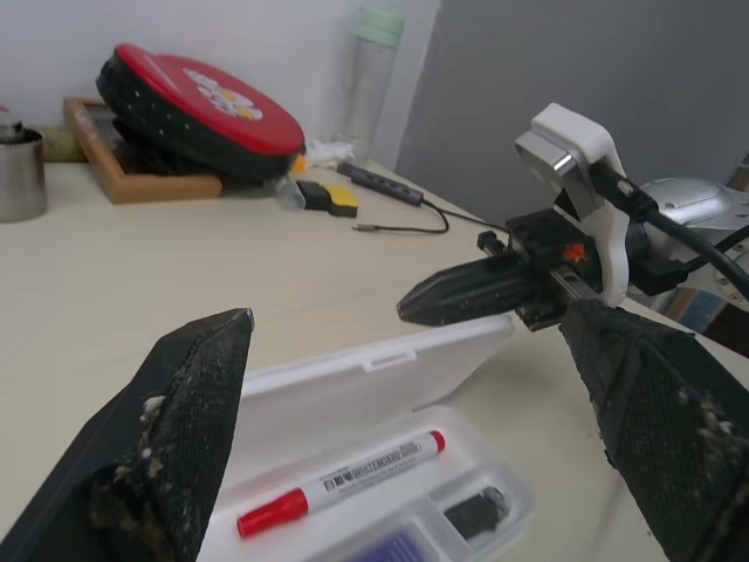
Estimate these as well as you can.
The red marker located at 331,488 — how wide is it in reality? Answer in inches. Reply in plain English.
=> For the red marker located at 331,488, the width is 0.6 in.
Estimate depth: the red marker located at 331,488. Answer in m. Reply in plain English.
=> The range from the camera to the red marker located at 331,488 is 0.249 m.
